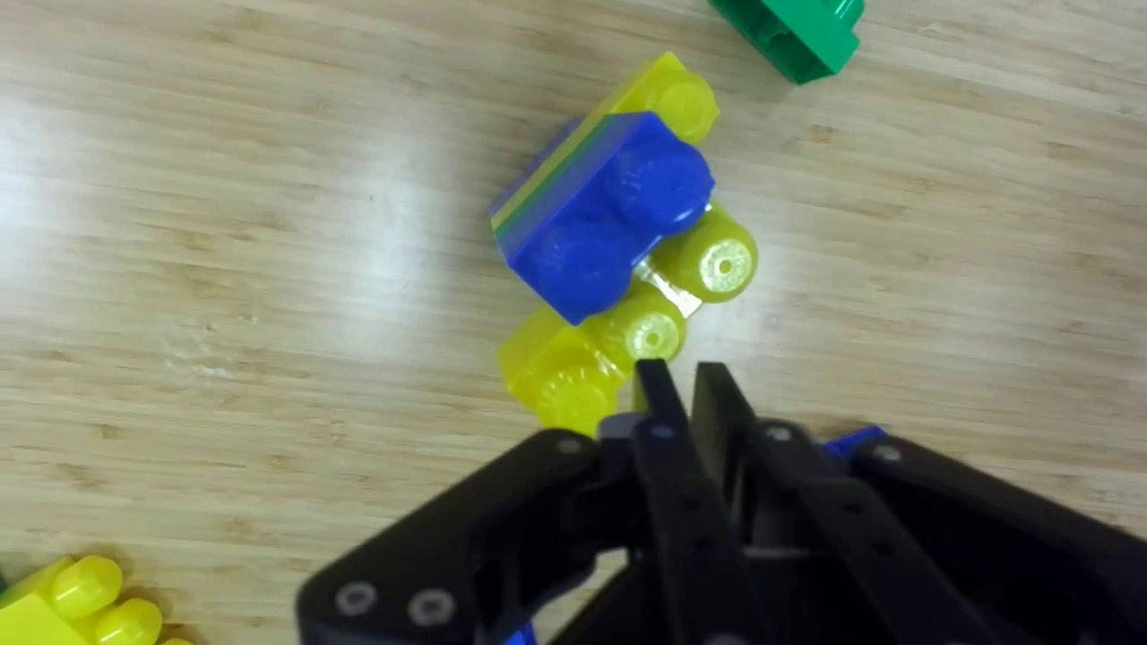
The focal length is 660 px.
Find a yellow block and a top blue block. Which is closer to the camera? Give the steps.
Yellow block: at (663, 90), depth ≈ 21.2 cm
Top blue block: at (623, 198), depth ≈ 18.6 cm
Depths: 18.6 < 21.2
Answer: top blue block
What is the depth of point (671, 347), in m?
0.21
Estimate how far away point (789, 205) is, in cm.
34.1
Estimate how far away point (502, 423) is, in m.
0.35
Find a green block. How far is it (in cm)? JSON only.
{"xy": [798, 30], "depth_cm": 28.1}
